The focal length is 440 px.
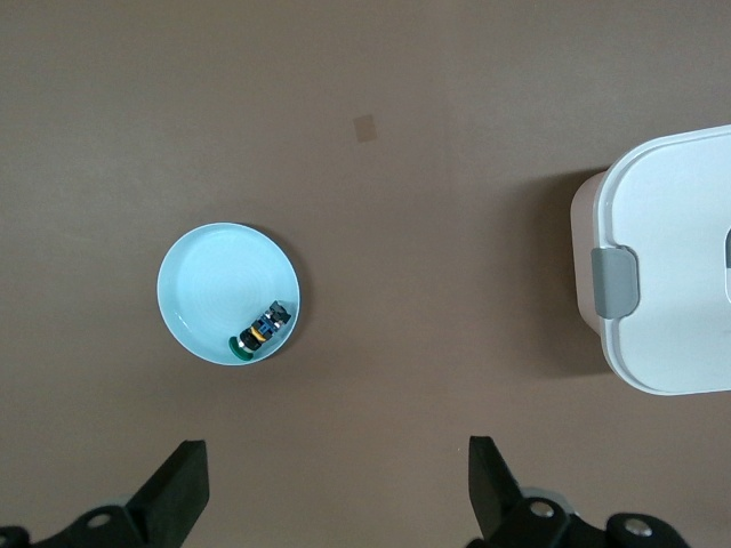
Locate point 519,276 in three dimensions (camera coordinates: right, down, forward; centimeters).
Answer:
(18.6, -0.3, 54.8)

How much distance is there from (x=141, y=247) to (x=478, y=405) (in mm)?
488

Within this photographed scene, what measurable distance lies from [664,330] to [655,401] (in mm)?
225

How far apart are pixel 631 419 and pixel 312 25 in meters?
0.631

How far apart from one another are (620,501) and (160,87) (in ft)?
2.632

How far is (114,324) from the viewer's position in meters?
0.596

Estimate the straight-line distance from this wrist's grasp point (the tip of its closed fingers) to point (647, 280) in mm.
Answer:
349

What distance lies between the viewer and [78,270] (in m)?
0.586

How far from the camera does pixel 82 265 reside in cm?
58.5

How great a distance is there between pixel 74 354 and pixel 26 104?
1.083ft

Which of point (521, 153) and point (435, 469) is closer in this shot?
point (521, 153)

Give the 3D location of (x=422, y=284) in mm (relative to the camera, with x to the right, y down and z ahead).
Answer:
(67, 7, 558)

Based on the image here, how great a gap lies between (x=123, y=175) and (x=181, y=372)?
270mm

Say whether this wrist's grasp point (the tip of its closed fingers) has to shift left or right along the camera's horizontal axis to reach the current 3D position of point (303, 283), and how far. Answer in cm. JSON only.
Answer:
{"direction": "left", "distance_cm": 7.4}

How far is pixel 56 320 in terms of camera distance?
601mm

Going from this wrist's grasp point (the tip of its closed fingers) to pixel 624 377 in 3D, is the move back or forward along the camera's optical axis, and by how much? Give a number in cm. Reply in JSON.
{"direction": "forward", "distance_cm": 24.8}

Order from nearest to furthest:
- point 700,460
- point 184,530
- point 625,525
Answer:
1. point 625,525
2. point 184,530
3. point 700,460

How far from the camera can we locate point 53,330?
0.604 meters

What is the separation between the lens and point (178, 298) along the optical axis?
22.86 inches

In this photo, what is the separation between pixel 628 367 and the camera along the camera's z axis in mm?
405

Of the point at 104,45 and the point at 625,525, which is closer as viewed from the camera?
the point at 625,525

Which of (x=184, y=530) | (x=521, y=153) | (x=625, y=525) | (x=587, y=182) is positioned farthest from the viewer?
(x=521, y=153)

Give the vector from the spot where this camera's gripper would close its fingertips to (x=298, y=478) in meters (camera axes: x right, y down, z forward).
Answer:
(-0.088, 0.218, 0.453)

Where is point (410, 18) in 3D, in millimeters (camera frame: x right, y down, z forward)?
(48, -300, 506)

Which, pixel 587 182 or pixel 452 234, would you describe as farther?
pixel 452 234

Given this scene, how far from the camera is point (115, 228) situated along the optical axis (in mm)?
573

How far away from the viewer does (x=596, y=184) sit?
415 millimetres
